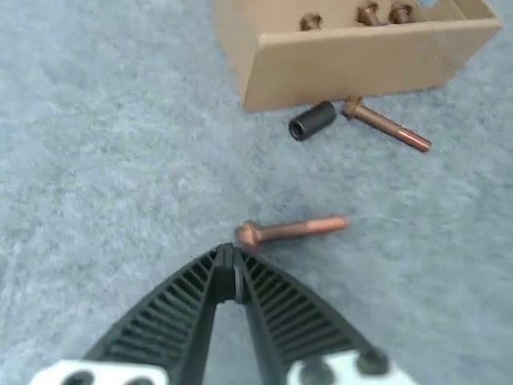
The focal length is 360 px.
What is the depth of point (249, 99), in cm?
26.2
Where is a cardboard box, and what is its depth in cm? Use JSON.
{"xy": [284, 66], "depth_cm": 24.0}
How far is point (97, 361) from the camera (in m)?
0.072
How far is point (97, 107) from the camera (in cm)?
25.6
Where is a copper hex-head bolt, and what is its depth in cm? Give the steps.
Pixel: (399, 12)
Edge pixels: (391, 11), (410, 14)
Apparent span = √((410 − 391)² + (14 − 11)²) = 19 px
Physical span ≈ 1.7 cm
Distance from the camera = focal length × physical span ÷ apparent span = 360 × 1.7 ÷ 19 = 32.2 cm
